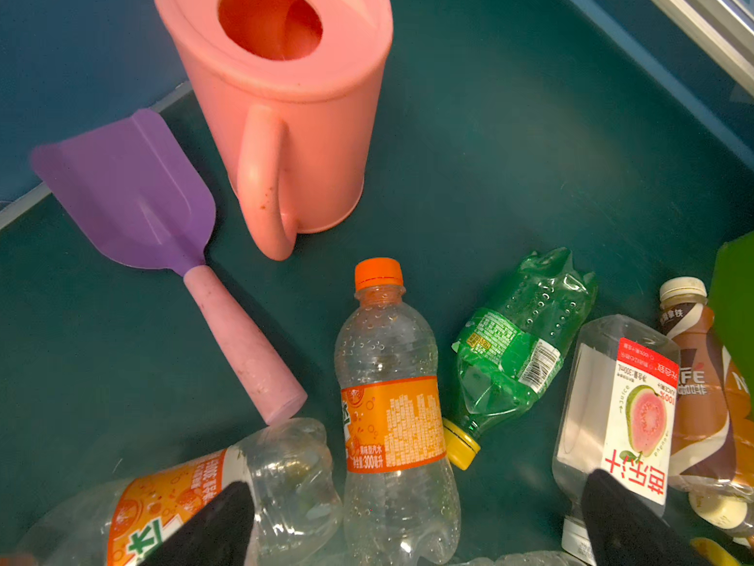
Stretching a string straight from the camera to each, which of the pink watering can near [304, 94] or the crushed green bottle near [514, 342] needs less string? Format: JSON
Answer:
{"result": "the pink watering can"}
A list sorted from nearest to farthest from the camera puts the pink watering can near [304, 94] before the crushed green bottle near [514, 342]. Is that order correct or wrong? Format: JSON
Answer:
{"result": "correct"}
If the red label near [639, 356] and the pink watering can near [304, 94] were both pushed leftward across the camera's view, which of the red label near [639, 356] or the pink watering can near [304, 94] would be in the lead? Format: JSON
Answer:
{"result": "the pink watering can"}
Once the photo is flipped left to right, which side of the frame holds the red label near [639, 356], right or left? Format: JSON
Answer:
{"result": "left"}
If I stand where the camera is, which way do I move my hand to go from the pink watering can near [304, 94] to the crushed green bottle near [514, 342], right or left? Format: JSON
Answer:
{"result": "right"}
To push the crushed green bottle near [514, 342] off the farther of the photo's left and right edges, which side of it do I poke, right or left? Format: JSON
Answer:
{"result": "right"}
